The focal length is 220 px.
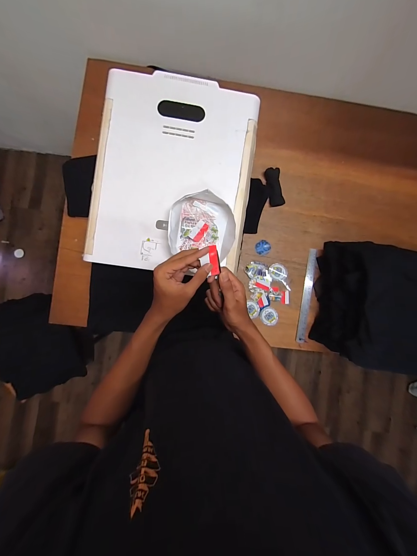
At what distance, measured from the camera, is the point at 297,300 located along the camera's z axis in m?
0.761

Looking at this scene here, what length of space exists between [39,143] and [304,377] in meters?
2.438

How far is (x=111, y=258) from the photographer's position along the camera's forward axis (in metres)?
0.572

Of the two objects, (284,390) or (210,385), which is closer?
(210,385)

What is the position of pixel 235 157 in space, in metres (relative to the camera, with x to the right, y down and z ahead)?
(0.073, -0.319, 0.575)

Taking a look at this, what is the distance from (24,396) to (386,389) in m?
2.279

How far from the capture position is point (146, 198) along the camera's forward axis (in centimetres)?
56.7

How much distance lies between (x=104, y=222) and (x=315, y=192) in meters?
0.703

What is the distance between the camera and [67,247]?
71.7 centimetres

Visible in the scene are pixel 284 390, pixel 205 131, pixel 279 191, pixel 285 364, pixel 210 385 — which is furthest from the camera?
pixel 285 364

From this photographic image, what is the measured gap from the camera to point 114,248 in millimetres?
569

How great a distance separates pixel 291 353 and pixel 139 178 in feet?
4.828

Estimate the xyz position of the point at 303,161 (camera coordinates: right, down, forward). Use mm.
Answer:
(335, -409, 763)

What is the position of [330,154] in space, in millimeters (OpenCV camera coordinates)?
(431, -437, 766)

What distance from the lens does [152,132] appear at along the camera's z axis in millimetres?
565

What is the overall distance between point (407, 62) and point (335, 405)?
6.177ft

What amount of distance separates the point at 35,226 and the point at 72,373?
1.119 meters

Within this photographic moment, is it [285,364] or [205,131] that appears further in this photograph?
[285,364]

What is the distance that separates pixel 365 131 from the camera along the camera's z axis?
758 mm

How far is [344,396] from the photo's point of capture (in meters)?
1.596

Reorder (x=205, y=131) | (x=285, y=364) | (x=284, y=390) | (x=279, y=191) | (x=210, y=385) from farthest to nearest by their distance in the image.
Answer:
(x=285, y=364), (x=279, y=191), (x=205, y=131), (x=284, y=390), (x=210, y=385)

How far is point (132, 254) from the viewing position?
568 millimetres
